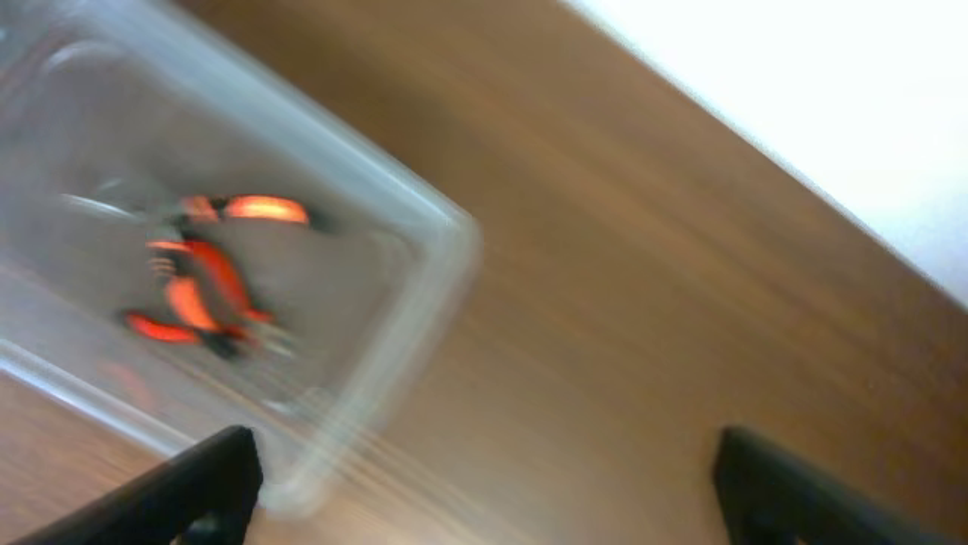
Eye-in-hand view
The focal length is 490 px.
How far is the container at 148,120 displaced vertically from the end effector's aim, in the end effector frame in millimeters? Answer: up 27
